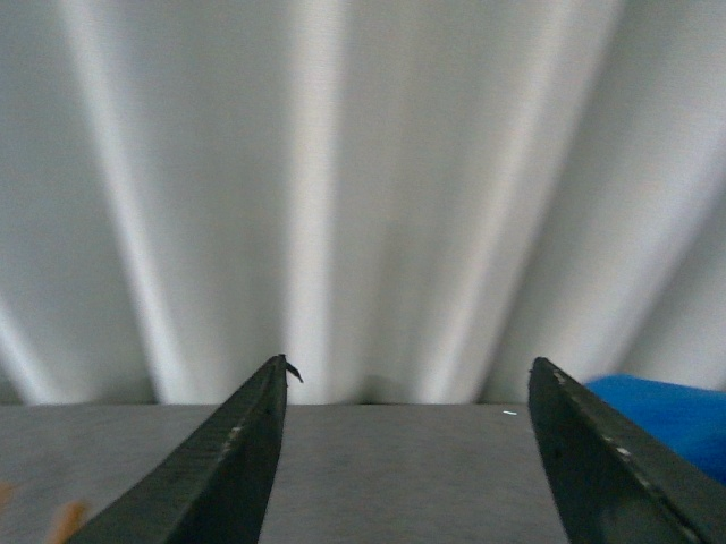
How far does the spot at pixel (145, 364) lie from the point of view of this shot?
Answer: About 0.522 m
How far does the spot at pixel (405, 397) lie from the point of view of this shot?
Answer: About 0.558 m
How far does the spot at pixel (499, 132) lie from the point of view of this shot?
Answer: About 0.353 m
